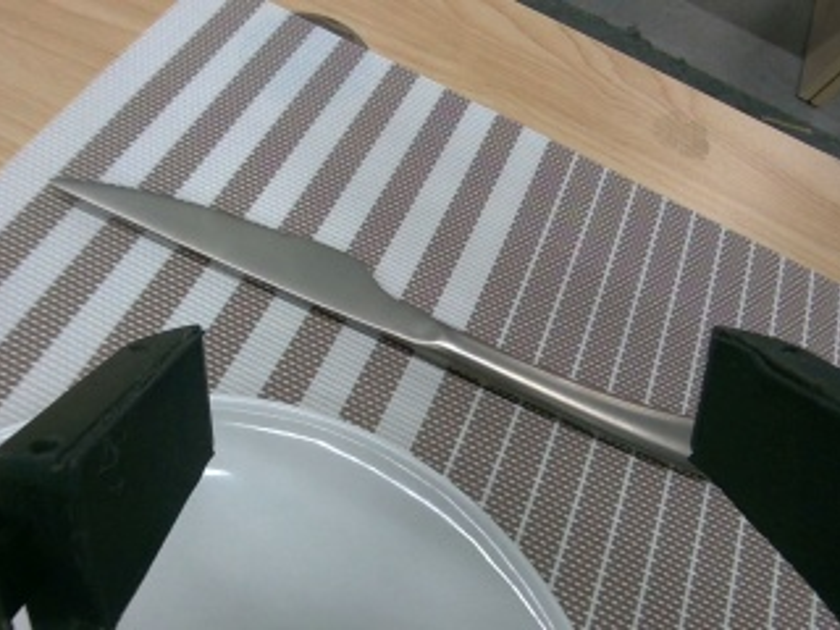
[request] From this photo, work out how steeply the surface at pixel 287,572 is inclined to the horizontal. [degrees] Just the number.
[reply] 10
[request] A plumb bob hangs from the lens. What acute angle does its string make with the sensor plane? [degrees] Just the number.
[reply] 63
